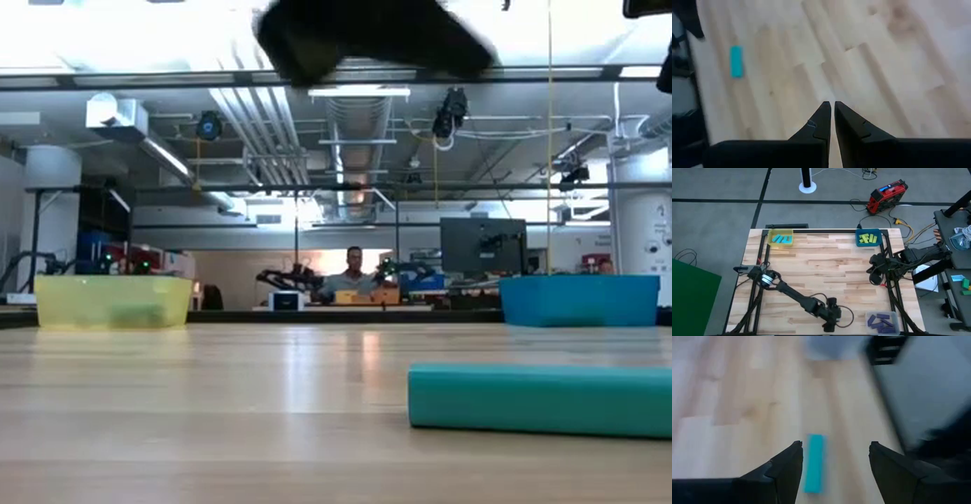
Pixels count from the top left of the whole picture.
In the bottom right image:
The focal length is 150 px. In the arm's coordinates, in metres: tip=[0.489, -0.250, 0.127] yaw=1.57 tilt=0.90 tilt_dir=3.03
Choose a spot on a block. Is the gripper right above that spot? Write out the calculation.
Block: at (814, 462)
Spot straight below the gripper: (819, 476)
Gap right in the image: about -0.008 m
Gap up in the image: about 0.019 m
Image right, in the arm's axes = (cos(yaw), sin(yaw)) = (cos(1.57), sin(1.57)) = (0.001, 1.000)
Image up, in the arm's axes = (-sin(yaw), cos(yaw)) = (-1.000, 0.001)
Move = gap right * image right + gap up * image up = -0.008 * (0.001, 1.000) + 0.019 * (-1.000, 0.001) = (-0.019, -0.008) m
New position = tip + move = (0.489, -0.250) + (-0.019, -0.008) = (0.470, -0.258) m
Distance to move = sqrt((-0.019)^2 + (-0.008)^2) = 0.021 m
Lined up (within 0.02 m)? 0.021 >= 0.02, so no
